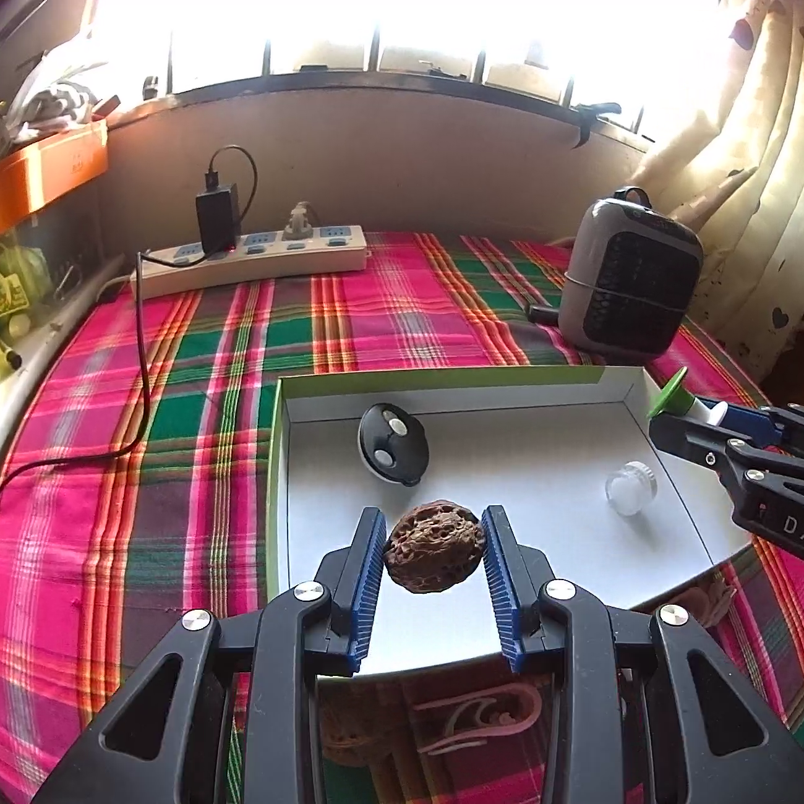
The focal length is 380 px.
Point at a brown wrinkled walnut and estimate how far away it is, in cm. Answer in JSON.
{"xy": [436, 542], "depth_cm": 10.1}
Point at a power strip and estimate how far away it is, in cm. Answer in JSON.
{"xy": [261, 255], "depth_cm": 31.5}
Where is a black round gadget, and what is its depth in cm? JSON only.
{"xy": [392, 436], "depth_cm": 18.9}
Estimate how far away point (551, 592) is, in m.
0.075
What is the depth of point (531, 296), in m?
0.370
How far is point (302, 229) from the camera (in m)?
0.341
